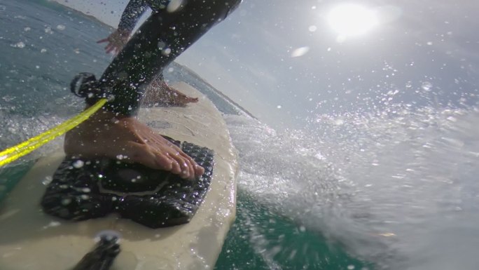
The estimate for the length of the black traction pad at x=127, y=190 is 280 millimeters.
